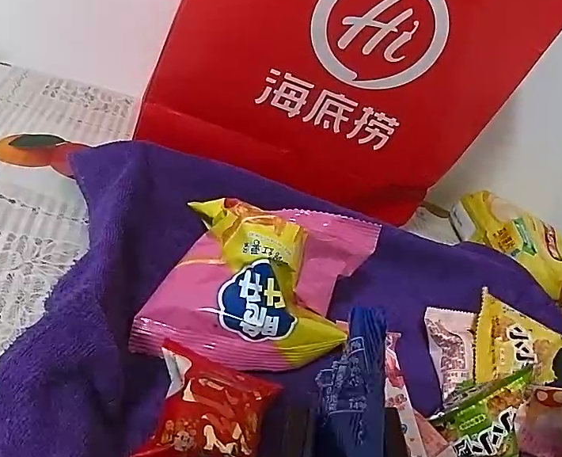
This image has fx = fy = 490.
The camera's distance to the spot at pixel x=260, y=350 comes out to 21.4 centimetres.
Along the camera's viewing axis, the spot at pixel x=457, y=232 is 48.5 centimetres out.
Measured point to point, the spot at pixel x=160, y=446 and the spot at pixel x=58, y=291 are 8.4 centimetres apart.
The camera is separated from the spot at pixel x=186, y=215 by 28.3 centimetres.
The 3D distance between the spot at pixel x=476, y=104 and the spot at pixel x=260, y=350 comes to 22.8 centimetres.
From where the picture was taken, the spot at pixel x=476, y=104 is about 31.5 centimetres away.
